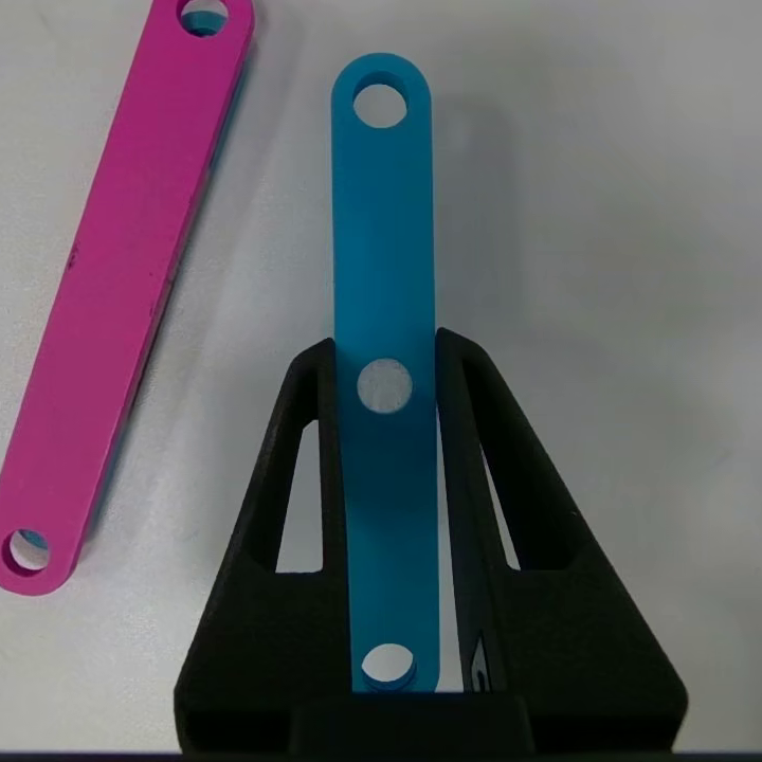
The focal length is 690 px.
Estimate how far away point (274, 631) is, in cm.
7.9
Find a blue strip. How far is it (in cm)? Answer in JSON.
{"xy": [381, 157], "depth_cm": 12.6}
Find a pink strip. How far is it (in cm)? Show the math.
Pixel: (187, 67)
Endpoints: (64, 274), (163, 306)
Apparent size = √((163 - 64)² + (306 - 274)²) = 104 px
True size ≈ 2.1 cm
Depth = focal length · true size / apparent size = 690 · 2.1 / 104 = 13.9 cm
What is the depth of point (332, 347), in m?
0.129
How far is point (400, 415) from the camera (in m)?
0.129
